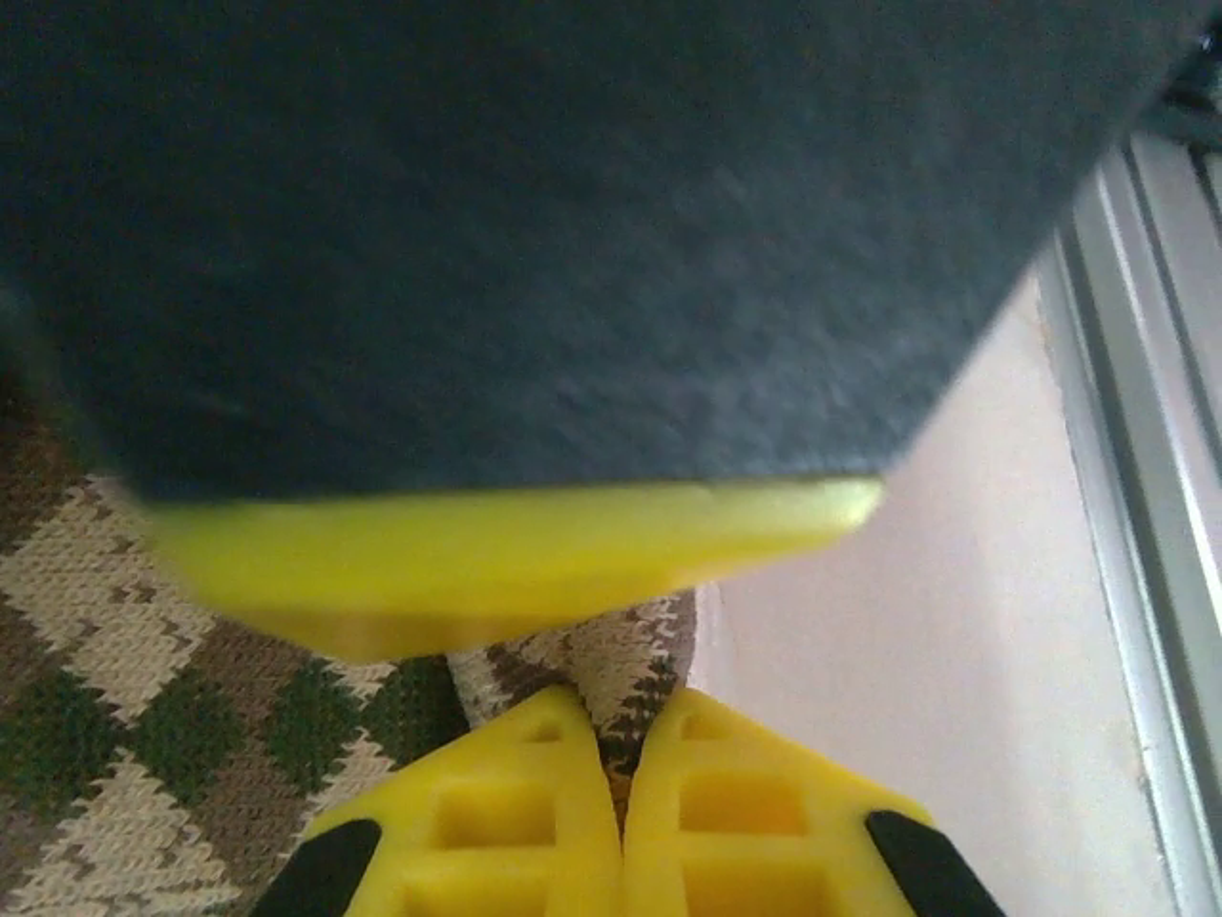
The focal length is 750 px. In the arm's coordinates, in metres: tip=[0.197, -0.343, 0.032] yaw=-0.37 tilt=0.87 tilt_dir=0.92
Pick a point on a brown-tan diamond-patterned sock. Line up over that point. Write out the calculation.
Brown-tan diamond-patterned sock: pixel (625, 660)
Spot straight below the gripper: (594, 739)
Error right in the image ~ -0.004 m
Error up in the image ~ 0.008 m
Image right, in the arm's axes = (cos(yaw), sin(yaw)) = (cos(-0.37), sin(-0.37)) = (0.932, -0.362)
Image up, in the arm's axes = (-sin(yaw), cos(yaw)) = (0.362, 0.932)
Move = error right * image right + error up * image up = -0.004 * (0.932, -0.362) + 0.008 * (0.362, 0.932) = (-0.001, 0.009) m
New position = tip + move = (0.197, -0.343) + (-0.001, 0.009) = (0.196, -0.334) m
Length of the move = sqrt((-0.001)**2 + 0.009**2) = 0.009 m
Lined up to begin with (within 0.02 m)? 0.009 < 0.02, so yes
